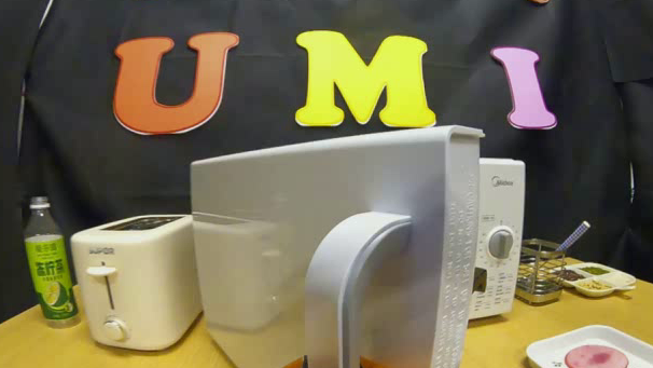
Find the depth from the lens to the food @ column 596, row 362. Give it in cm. About 24.0 cm from the camera.
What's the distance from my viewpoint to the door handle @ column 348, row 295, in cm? 10.3 cm or so.
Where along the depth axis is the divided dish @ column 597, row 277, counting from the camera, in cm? 46.7 cm.
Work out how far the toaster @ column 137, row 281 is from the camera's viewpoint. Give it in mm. It's roughly 312 mm from the lens.
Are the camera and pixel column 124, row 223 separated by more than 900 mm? Nope.
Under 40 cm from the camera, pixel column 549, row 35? Nope.
